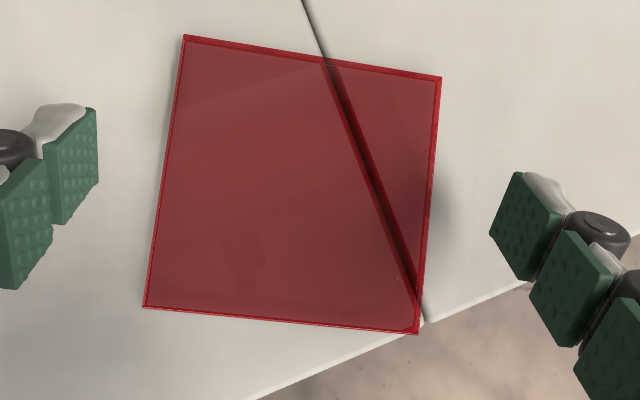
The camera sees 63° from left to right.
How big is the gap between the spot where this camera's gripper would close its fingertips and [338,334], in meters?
0.059

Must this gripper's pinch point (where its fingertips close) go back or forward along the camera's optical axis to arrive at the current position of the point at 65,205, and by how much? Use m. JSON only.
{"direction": "back", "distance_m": 0.024}

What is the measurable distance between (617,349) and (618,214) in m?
0.108

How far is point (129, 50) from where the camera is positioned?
6.88 inches

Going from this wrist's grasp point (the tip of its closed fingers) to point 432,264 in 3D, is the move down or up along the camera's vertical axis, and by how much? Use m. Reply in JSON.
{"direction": "down", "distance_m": 0.030}

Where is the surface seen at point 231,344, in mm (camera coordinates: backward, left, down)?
(-170, 29, 47)

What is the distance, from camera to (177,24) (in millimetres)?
178

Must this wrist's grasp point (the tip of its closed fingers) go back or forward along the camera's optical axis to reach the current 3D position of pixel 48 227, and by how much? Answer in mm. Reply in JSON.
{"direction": "back", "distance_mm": 33}

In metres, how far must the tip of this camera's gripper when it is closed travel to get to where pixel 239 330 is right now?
0.059

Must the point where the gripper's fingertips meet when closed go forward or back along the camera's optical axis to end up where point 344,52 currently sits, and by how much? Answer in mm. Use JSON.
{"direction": "forward", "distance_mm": 36}

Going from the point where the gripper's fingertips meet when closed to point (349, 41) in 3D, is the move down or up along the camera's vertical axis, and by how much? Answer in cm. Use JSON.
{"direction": "up", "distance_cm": 4.9}

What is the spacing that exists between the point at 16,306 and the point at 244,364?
73 mm

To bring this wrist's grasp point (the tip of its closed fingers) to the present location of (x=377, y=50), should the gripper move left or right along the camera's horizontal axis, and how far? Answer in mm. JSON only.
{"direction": "right", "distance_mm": 24}

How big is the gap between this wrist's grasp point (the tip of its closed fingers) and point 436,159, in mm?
58

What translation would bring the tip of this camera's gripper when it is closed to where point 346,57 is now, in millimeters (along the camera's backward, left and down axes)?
(-36, -13, -44)

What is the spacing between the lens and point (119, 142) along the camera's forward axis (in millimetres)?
171

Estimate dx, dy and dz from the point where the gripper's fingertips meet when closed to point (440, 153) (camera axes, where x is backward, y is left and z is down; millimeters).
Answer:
(-37, -46, -9)

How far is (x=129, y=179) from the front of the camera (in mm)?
171

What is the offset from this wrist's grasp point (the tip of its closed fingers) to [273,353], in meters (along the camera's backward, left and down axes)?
(-0.022, 0.012, 0.058)

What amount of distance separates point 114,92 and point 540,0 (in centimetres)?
16.0
